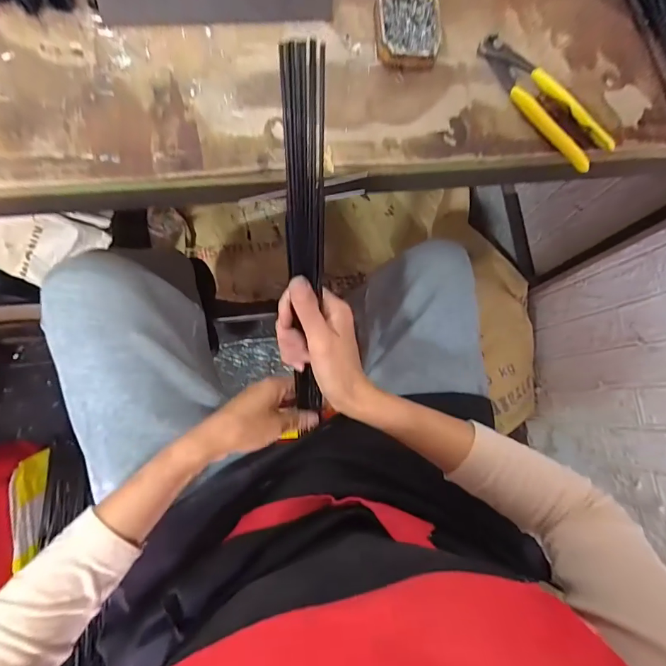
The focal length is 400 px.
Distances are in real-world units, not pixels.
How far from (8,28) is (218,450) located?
42.4 cm

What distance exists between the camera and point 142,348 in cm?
38.9

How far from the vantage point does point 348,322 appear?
0.354 metres

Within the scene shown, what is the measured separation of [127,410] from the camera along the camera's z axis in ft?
1.246

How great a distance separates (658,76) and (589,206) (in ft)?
1.350

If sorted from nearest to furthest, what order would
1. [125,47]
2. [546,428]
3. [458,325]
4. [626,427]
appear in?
[125,47] → [458,325] → [626,427] → [546,428]

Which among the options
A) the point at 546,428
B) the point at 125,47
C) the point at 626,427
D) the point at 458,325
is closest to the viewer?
the point at 125,47

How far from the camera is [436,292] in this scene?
1.711 feet

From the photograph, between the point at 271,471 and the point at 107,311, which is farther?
the point at 271,471

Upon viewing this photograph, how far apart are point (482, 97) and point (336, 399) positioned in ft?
1.088

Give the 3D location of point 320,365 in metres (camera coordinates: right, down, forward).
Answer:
(-0.011, 0.028, 0.341)

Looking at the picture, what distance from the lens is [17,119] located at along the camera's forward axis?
34.8 centimetres

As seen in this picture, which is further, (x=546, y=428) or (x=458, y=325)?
(x=546, y=428)

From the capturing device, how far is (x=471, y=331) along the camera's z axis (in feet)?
1.734

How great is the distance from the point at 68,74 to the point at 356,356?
36.3cm

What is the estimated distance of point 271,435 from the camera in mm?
387

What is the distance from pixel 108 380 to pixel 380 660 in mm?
317

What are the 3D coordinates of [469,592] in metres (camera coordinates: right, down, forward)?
(0.076, 0.143, 0.220)

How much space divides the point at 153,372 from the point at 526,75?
0.474 metres

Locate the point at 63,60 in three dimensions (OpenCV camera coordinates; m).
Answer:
(-0.243, -0.246, 0.361)

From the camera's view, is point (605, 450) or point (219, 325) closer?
point (605, 450)

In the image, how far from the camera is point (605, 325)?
2.547ft

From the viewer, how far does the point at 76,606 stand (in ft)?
0.958
